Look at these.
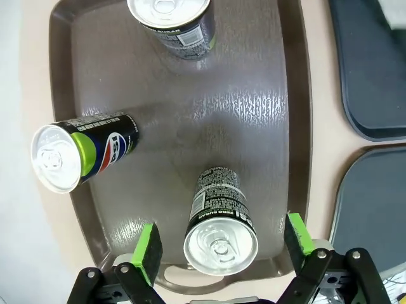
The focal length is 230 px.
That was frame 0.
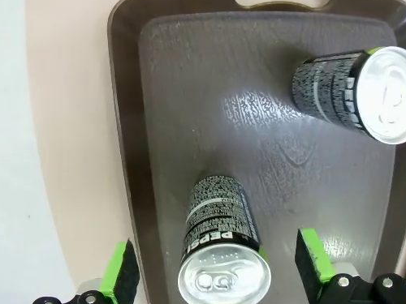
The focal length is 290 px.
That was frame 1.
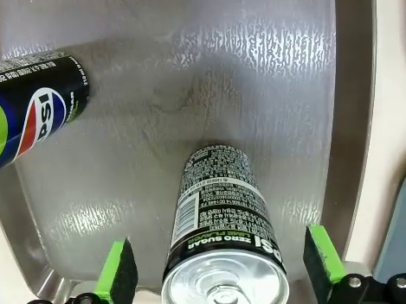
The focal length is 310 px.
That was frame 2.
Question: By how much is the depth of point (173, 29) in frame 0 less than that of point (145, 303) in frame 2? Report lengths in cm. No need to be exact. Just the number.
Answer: 15

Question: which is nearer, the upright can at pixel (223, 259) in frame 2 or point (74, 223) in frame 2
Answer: upright can at pixel (223, 259) in frame 2

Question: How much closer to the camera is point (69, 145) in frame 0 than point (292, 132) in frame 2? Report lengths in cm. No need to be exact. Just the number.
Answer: 7

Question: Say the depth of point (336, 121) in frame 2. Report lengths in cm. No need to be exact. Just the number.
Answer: 21

